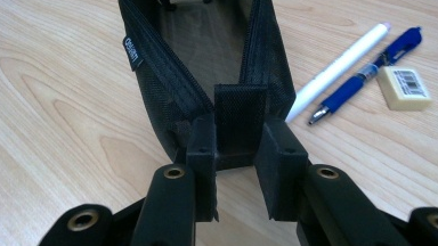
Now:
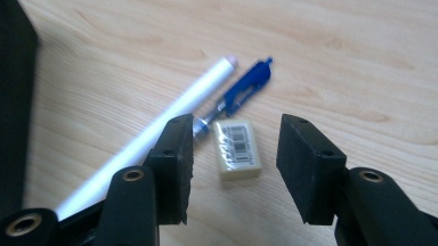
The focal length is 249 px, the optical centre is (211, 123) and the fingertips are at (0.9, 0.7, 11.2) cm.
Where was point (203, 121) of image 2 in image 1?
[374, 65]
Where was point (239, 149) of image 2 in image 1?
[411, 85]
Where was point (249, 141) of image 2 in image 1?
[418, 82]
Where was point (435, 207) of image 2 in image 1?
out of view
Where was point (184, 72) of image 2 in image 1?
[339, 34]
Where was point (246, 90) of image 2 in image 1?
[401, 50]
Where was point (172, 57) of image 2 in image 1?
[325, 22]
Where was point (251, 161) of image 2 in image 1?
[423, 94]
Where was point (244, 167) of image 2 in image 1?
[418, 98]
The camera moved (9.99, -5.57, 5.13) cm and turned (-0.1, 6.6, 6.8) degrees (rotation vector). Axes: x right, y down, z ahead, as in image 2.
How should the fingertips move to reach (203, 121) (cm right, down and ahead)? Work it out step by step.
In image 1: (374, 65)
Lens distortion: small
With the camera's turn undone = (374, 65) rotated by (0.1, -6.6, -6.8) degrees = (329, 52)
Parallax in x = 329 - 203 = 126 px
Pixels from centre = 329 - 211 = 118 px
Depth = (focal length · move right - pixels from centre · move ahead) / parallax = (249 · 9.99 - 118 · 5.13) / 126 = (2487.51 - 605.34) / 126 = 1882.17 / 126 = 14.9 cm
Right of the camera = (x - centre x) · depth / focal length = (203 - 211) · 14.9 / 249 = -0.5 cm
Down from the camera = (y - centre y) · depth / focal length = (121 - 123) · 14.9 / 249 = -0.1 cm
Offset = (right, down, depth) - fingertips = (-0.5, -0.1, 14.9) - (0.9, 0.7, 11.2) = (-1.4, -0.8, 3.7) cm
If I closed now, would that point be between the fingertips? no
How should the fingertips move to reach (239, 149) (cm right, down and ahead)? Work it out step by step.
In image 1: (411, 85)
Lens distortion: small
With the camera's turn undone = (411, 85) rotated by (0.1, -6.6, -6.8) degrees = (362, 68)
Parallax in x = 362 - 239 = 123 px
Pixels from centre = 362 - 211 = 151 px
Depth = (focal length · move right - pixels from centre · move ahead) / parallax = (249 · 9.99 - 151 · 5.13) / 123 = (2487.51 - 774.63) / 123 = 1712.88 / 123 = 13.9 cm
Right of the camera = (x - centre x) · depth / focal length = (239 - 211) · 13.9 / 249 = 1.6 cm
Down from the camera = (y - centre y) · depth / focal length = (149 - 123) · 13.9 / 249 = 1.5 cm
Offset = (right, down, depth) - fingertips = (1.6, 1.5, 13.9) - (0.9, 0.7, 11.2) = (0.7, 0.8, 2.7) cm
If I closed now, would that point be between the fingertips? no
